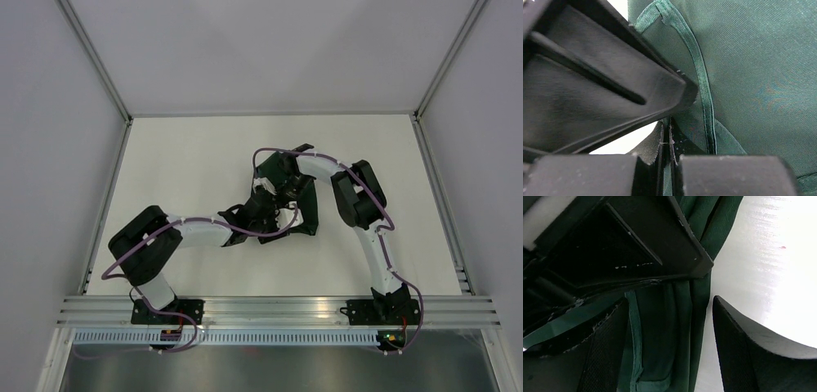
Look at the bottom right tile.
The napkin seen at 679,363: nearer than 7.7 cm to the end effector's fingertips? Answer yes or no. Yes
